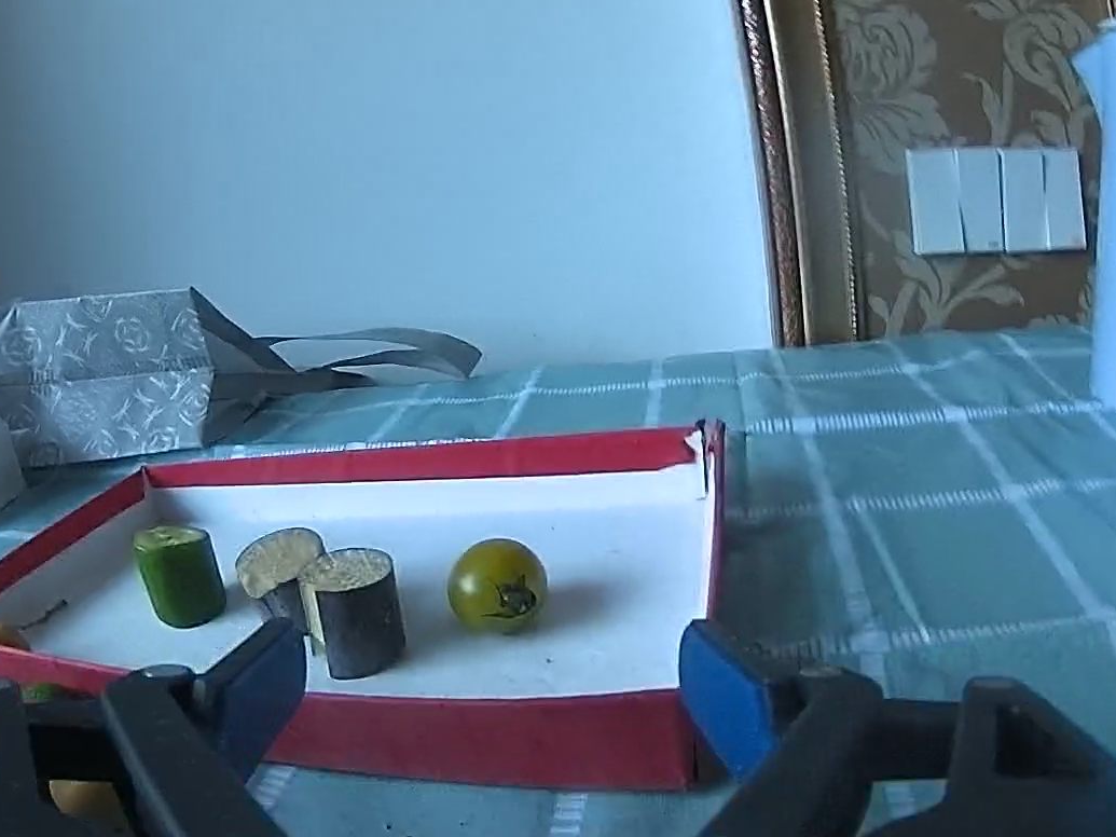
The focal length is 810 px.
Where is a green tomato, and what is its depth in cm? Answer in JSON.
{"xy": [498, 589], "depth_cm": 26.9}
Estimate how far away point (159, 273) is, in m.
0.864
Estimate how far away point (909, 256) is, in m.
0.608
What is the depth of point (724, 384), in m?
0.526
